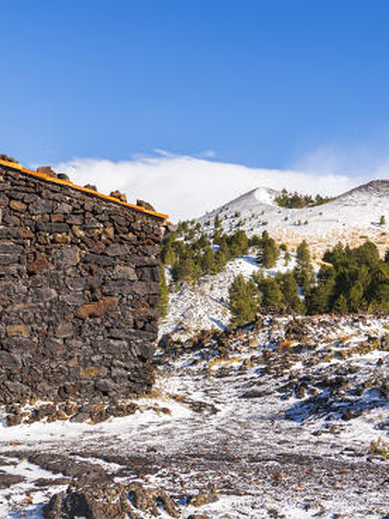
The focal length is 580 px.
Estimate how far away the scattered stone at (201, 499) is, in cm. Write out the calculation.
Edges: (188, 503), (217, 494)
True size ≈ 19.1 cm
Size in pixels = sqrt((217 - 188)^2 + (503 - 494)^2) = 30 px
Distance = focal length * true size / size in pixels = 580 * 19.1 / 30 = 369.3 cm
